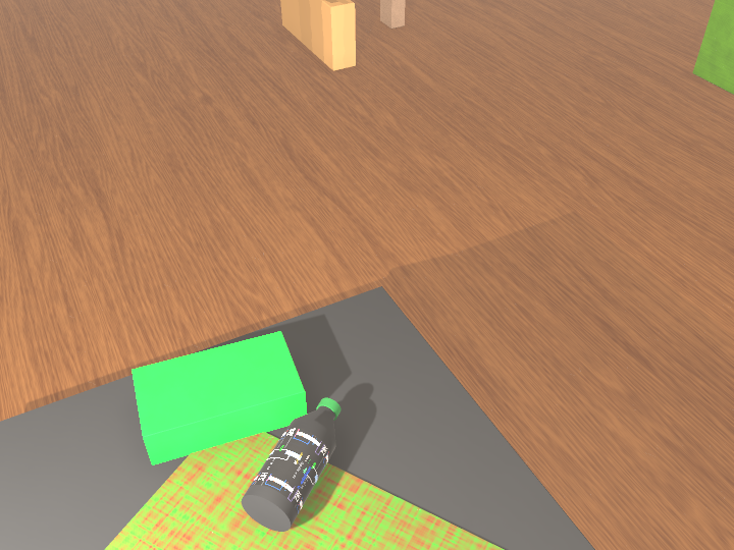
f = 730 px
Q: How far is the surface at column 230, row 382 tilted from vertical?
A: roughly 90°
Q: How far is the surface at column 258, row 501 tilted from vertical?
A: roughly 1°
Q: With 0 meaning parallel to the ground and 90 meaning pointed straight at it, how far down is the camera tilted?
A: roughly 41°
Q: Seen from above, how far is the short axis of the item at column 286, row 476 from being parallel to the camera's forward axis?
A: roughly 66°
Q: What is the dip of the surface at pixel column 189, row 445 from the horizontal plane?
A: roughly 90°
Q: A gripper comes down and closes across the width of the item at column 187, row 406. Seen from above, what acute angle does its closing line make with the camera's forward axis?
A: roughly 20°
